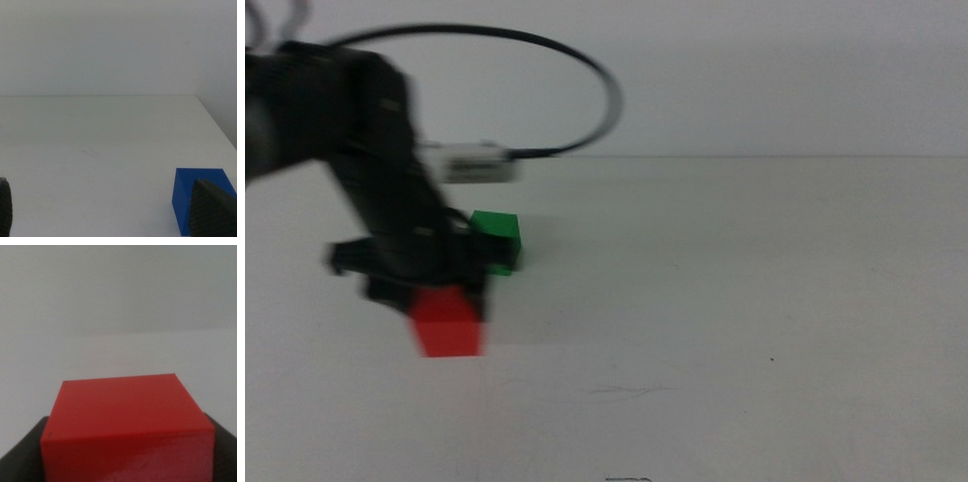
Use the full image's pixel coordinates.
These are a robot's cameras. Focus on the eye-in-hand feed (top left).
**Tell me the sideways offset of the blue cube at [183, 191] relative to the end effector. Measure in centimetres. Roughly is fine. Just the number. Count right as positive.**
9

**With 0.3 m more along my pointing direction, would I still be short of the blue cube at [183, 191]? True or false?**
false

